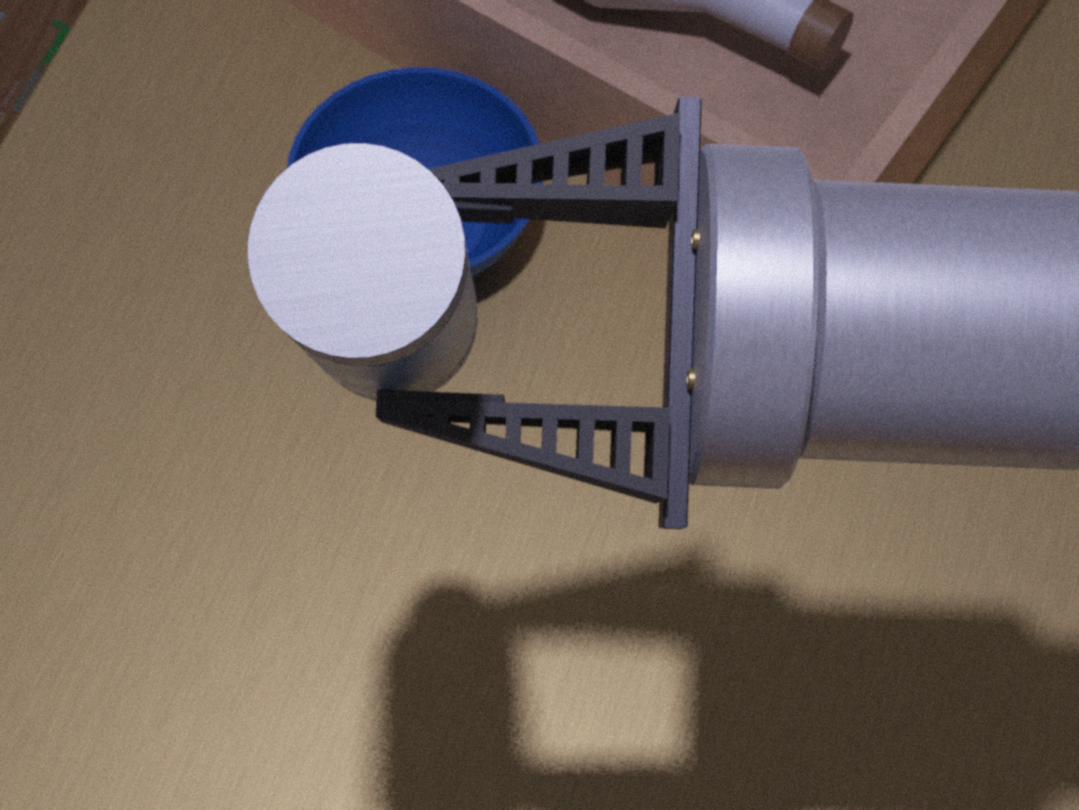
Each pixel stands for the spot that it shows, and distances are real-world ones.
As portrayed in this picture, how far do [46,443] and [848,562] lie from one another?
1.152 feet

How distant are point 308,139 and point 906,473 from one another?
306 millimetres

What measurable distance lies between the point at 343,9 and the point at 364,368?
1.645 ft

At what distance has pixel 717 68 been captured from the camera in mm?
836

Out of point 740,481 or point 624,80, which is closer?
point 740,481

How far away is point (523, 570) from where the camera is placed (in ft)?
2.352

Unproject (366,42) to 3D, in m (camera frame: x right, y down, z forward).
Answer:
(-0.086, -0.179, 0.841)

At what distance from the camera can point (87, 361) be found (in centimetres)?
76.3

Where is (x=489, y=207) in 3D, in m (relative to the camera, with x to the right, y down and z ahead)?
(-0.012, -0.048, 0.413)

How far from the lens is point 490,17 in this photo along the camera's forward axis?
75.8 centimetres

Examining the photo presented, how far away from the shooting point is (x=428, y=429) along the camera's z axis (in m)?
0.406

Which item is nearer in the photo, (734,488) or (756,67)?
(734,488)

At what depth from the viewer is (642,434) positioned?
29.39 inches

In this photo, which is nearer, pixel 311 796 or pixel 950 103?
pixel 311 796

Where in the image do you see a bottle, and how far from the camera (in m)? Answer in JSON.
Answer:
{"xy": [366, 269], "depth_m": 0.350}

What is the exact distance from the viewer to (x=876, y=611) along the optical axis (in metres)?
0.709

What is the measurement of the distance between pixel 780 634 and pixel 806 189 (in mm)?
349

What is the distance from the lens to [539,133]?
80.8cm
